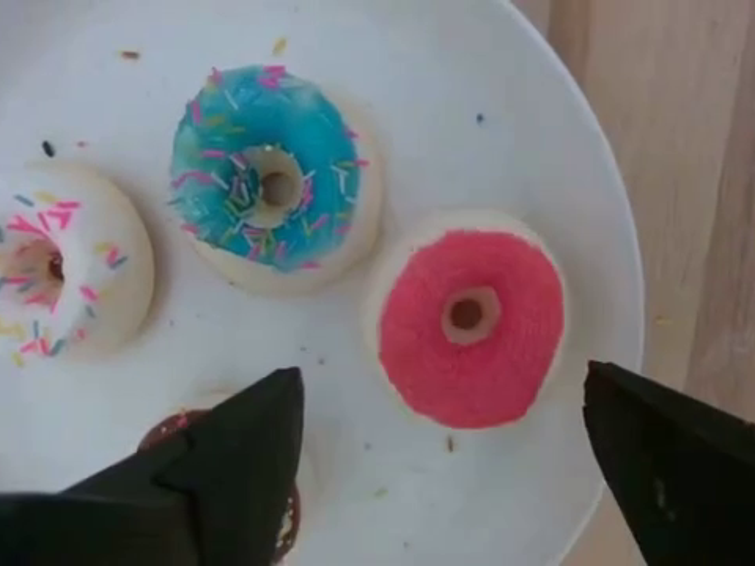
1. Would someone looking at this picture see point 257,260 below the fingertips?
no
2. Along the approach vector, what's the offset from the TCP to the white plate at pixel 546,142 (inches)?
1
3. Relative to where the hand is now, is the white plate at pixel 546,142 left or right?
right
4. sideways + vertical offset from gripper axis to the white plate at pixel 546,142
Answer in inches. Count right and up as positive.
1, 2
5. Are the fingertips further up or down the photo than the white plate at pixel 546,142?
down
